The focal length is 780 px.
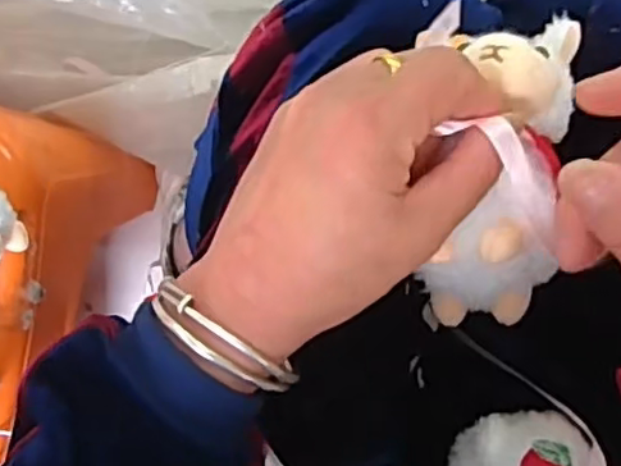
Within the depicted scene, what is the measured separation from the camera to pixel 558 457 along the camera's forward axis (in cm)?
35.0

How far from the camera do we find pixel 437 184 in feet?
0.981

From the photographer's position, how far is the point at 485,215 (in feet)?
1.075

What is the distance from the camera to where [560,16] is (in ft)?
1.143

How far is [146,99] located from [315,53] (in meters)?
0.281

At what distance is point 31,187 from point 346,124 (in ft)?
1.021

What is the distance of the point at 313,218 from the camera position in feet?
0.929

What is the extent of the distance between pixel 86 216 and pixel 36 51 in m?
0.262

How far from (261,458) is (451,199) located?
146 millimetres

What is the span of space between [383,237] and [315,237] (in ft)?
0.081

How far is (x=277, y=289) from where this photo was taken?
288 mm

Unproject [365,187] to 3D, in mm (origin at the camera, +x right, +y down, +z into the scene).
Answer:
(17, -14, 281)

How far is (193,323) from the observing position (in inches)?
11.51

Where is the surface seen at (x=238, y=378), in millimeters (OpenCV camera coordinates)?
(-29, 57, 298)

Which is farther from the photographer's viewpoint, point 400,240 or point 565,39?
point 565,39

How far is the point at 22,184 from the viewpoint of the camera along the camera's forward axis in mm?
506

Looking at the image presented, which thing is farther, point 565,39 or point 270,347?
point 565,39

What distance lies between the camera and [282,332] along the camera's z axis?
11.58 inches

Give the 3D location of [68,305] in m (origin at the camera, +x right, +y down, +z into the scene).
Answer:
(-0.191, 0.057, 0.587)

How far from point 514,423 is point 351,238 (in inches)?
5.40
